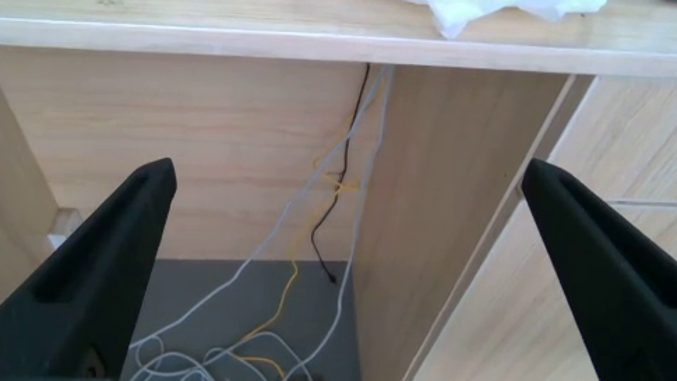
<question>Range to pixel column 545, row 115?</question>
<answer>0.384 m</answer>
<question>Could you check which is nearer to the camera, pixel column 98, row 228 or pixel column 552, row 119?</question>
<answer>pixel column 98, row 228</answer>
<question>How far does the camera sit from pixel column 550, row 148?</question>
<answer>0.373 m</answer>
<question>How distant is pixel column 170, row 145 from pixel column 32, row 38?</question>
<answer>0.759 m</answer>
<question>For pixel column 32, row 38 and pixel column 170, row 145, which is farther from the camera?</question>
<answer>pixel column 170, row 145</answer>
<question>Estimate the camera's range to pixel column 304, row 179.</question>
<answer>1.099 m</answer>
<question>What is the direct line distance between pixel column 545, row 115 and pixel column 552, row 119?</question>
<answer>0.012 m</answer>
